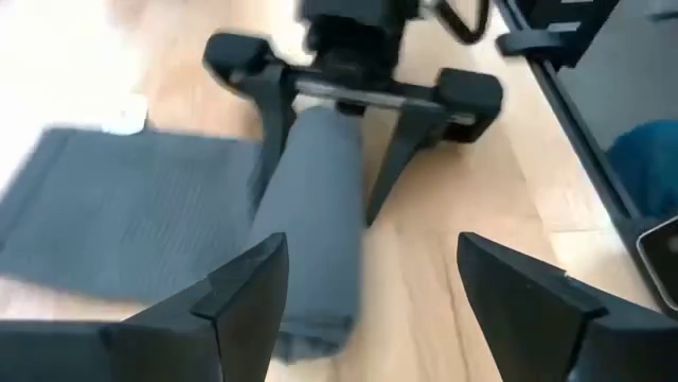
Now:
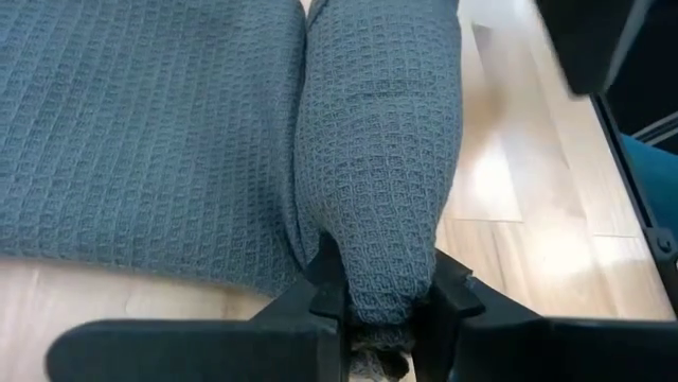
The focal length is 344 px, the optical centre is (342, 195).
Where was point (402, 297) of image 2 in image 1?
moved
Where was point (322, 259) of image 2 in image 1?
on the gripper
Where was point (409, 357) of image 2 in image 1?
on the gripper
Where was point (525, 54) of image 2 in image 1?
hidden
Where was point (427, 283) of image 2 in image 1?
on the gripper
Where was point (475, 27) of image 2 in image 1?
hidden
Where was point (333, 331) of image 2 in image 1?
on the gripper
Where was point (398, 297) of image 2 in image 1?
moved
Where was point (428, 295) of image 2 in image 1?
on the gripper
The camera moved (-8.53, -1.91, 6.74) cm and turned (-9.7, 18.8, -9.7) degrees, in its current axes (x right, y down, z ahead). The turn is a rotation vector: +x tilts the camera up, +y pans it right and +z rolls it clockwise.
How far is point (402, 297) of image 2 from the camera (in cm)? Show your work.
Match in image 1: it moved, so can't triangulate
Depth: about 7.5 cm
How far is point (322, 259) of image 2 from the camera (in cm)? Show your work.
Match in image 1: it moves with the camera, so can't triangulate
Depth: about 8.3 cm
